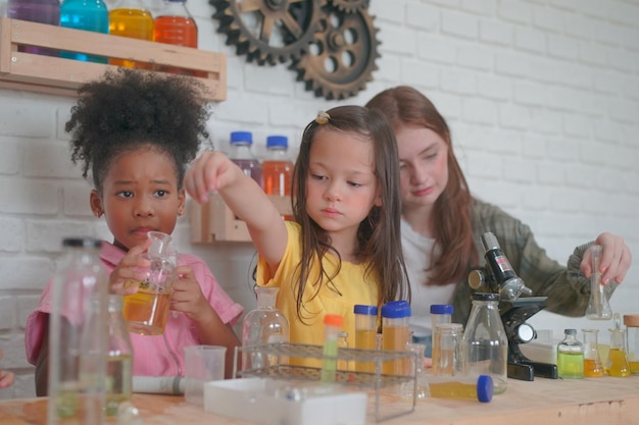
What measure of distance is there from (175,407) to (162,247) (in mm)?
294

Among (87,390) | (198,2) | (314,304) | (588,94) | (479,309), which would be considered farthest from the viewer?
(588,94)

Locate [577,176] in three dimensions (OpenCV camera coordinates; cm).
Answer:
(104, -14, 328)

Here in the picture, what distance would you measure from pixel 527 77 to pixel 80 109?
1859mm

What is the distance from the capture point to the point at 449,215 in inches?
91.4

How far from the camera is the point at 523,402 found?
136 cm

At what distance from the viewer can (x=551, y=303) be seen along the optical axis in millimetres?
2174

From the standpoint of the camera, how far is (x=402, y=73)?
2.78 meters

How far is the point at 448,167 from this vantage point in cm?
237

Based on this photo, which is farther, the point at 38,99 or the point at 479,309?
the point at 38,99

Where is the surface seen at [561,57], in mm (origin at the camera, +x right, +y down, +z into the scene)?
(972, -622, 3258)

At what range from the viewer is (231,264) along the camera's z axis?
7.75 feet

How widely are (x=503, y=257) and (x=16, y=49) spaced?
1181mm

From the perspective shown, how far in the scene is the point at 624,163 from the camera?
11.3ft

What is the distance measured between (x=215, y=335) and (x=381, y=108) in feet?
2.72

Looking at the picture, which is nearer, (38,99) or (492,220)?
(38,99)

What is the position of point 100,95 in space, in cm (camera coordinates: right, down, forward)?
(-51, -27, 188)

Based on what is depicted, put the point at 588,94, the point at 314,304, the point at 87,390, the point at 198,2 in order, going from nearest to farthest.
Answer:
the point at 87,390 → the point at 314,304 → the point at 198,2 → the point at 588,94

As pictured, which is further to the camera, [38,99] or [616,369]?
[38,99]

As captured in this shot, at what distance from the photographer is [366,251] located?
190 cm

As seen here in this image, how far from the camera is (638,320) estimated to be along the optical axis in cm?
175

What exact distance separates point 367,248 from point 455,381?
0.55m

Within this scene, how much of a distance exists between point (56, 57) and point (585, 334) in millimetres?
1363
